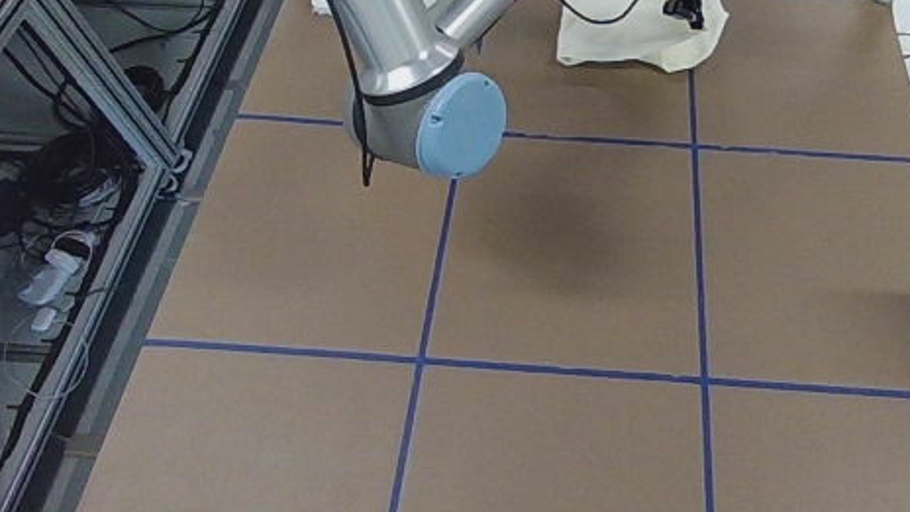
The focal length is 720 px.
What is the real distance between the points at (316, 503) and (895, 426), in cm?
76.4
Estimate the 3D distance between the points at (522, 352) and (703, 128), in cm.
50.1
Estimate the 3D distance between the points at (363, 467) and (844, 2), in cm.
119.8
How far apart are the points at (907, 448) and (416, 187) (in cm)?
80.3
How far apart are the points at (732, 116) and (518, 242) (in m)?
0.446
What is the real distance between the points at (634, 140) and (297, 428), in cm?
67.8
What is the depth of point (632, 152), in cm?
123.0
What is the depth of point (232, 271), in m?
1.102
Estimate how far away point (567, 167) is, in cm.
121.6
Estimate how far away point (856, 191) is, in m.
1.188
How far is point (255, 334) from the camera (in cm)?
104.5
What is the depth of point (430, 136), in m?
0.743
